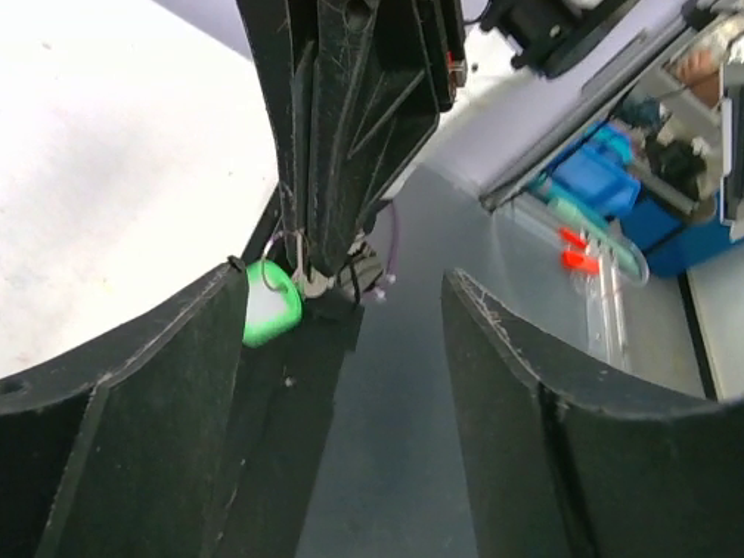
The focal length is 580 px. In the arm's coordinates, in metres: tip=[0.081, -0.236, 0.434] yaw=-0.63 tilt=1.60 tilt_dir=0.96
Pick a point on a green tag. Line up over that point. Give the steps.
Green tag: at (272, 313)
Where the gripper would land: (64, 556)
Gap right in the image ~ -0.002 m
Gap up in the image ~ 0.008 m
Image right, in the arm's axes = (cos(yaw), sin(yaw)) = (cos(-0.63), sin(-0.63)) = (0.808, -0.589)
Image up, in the arm's axes = (-sin(yaw), cos(yaw)) = (0.589, 0.808)
Move = gap right * image right + gap up * image up = -0.002 * (0.808, -0.589) + 0.008 * (0.589, 0.808) = (0.003, 0.008) m
Goal = tip + move = (0.081, -0.236) + (0.003, 0.008) = (0.084, -0.228) m
Distance to move = sqrt(0.003**2 + 0.008**2) = 0.009 m
Lined up before the move (within 0.02 m)? 0.009 < 0.02, so yes
